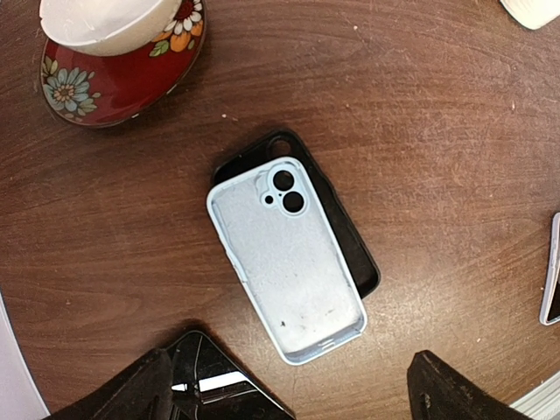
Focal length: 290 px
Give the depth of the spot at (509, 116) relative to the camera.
24.9 centimeters
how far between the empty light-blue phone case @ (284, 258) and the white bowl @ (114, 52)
20.4 centimeters
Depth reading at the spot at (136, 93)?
19.8 centimeters
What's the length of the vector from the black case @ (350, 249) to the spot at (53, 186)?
26.7 centimeters
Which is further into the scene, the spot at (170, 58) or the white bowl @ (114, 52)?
the spot at (170, 58)
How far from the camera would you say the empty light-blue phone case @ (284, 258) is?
21.6 centimeters
